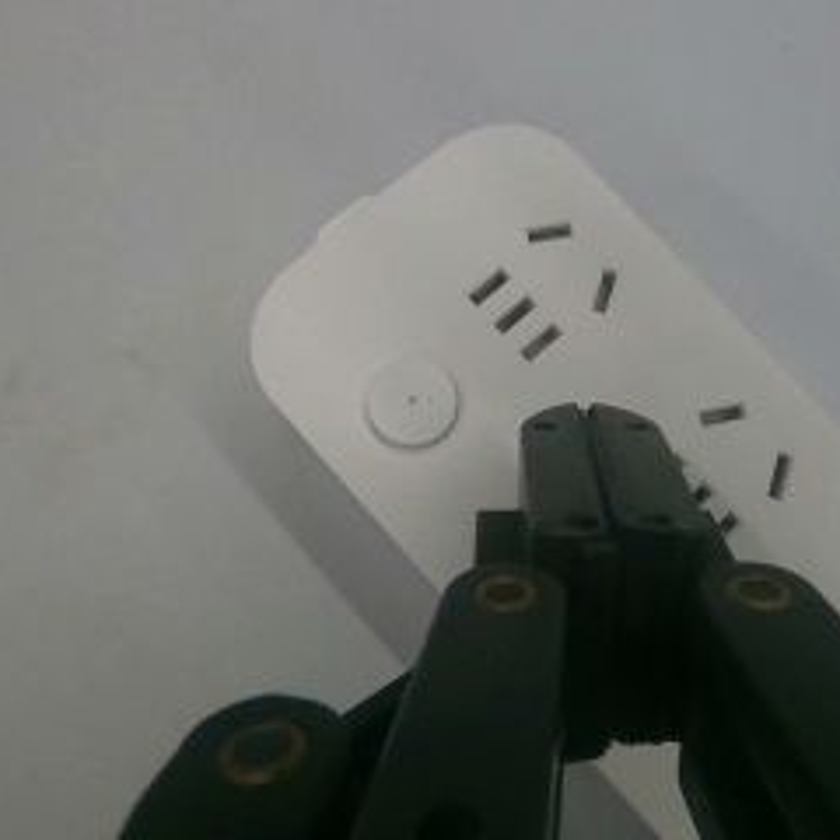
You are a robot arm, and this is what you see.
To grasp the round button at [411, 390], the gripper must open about 1.4 cm.
